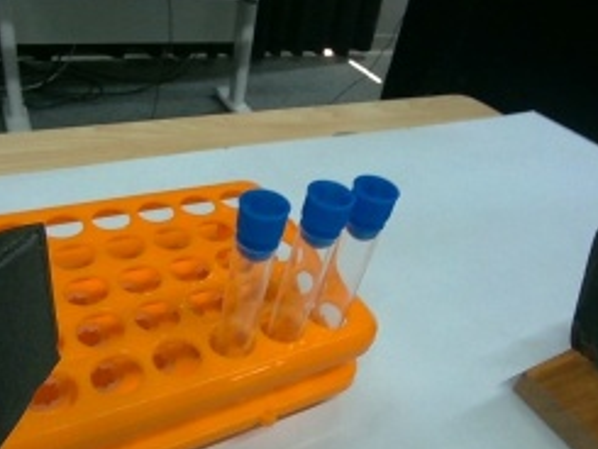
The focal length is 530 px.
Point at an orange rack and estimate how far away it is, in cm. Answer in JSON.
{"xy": [142, 396], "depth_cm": 18.1}
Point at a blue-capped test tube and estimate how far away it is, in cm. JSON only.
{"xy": [262, 203], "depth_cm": 16.5}
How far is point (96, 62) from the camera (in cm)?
213.0
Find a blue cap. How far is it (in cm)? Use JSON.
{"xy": [377, 193], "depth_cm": 18.2}
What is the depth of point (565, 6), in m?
1.143
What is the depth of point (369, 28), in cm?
261.2
